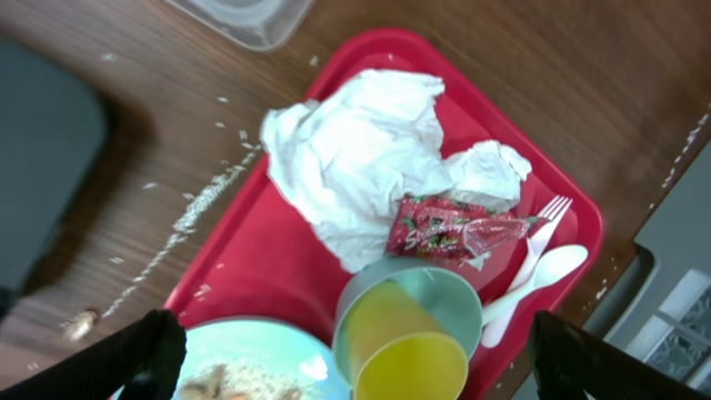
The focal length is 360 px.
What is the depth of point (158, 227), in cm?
25.3
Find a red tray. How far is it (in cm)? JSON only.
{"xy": [274, 277], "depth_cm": 28.2}
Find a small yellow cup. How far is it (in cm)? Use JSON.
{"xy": [408, 365], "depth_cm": 25.2}
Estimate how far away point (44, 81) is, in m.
0.212
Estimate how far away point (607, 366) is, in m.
0.066
